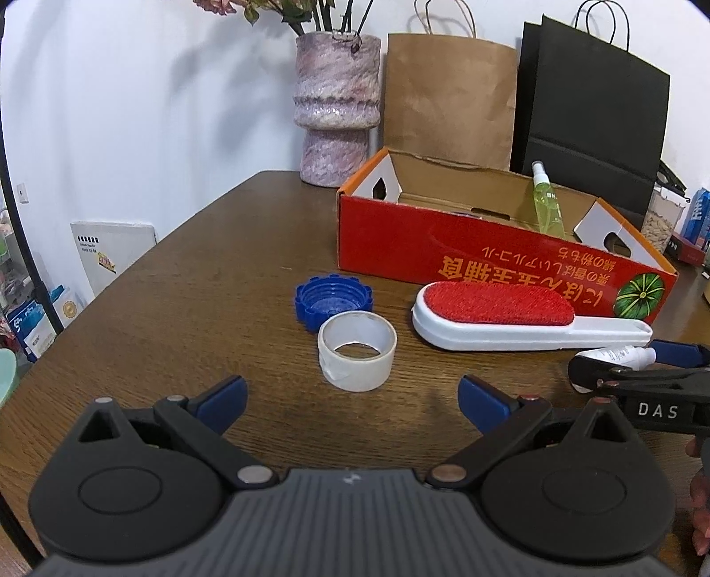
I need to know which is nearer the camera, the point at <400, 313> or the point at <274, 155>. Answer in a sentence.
In the comparison between the point at <400, 313> and the point at <274, 155>, the closer to the camera is the point at <400, 313>.
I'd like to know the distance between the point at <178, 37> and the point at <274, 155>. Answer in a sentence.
The straight-line distance between the point at <178, 37> and the point at <274, 155> is 36.2 cm.
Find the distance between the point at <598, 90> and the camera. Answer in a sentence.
The image puts the point at <598, 90> at a depth of 31.2 cm.
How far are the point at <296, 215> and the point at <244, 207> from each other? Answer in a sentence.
Between the point at <296, 215> and the point at <244, 207>, the distance is 7.8 cm.
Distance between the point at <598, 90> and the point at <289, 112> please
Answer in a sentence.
A straight line from the point at <598, 90> to the point at <289, 112> would be 52.5 cm long.
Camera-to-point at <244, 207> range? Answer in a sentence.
From where the picture was taken, the point at <244, 207> is about 41.3 cm away.
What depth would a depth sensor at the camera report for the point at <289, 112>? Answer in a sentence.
The z-distance from the camera to the point at <289, 112> is 53.2 cm.
